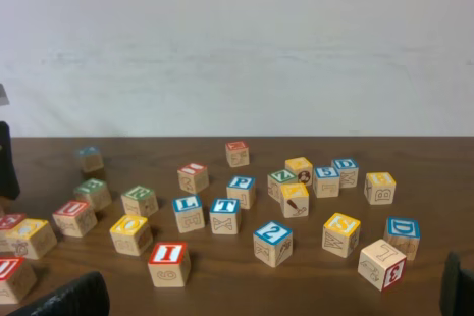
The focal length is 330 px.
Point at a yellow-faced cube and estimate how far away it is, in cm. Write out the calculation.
Position in the image: (341, 227)
Opposite edges: (333, 252), (348, 216)
Apparent size = √((348 - 333)² + (252 - 216)²) = 39 px
Physical size ≈ 4.1 cm
Depth = focal length · physical size / apparent size = 330 · 4.1 / 39 = 34.7 cm
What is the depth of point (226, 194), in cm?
45.7
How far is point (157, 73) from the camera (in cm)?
57.7
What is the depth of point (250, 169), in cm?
51.8
